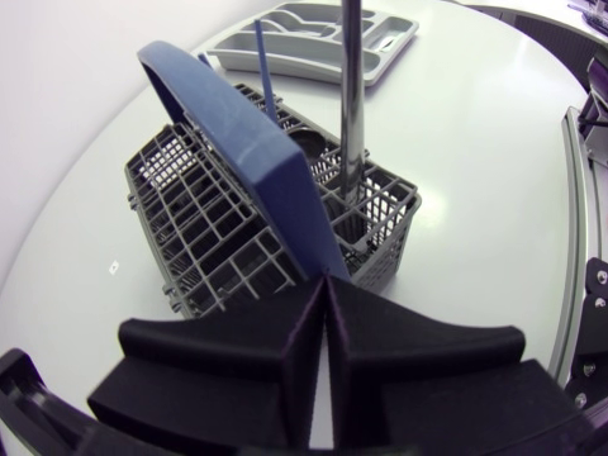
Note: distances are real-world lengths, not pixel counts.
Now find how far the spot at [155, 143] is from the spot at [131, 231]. 176 millimeters.
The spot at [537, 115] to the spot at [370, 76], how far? 283 millimeters.
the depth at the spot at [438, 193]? 291 millimeters.
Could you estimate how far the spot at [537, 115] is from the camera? 317 millimeters.
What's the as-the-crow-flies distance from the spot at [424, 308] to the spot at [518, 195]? 181 millimeters.
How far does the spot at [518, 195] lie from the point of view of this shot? 267 millimeters.
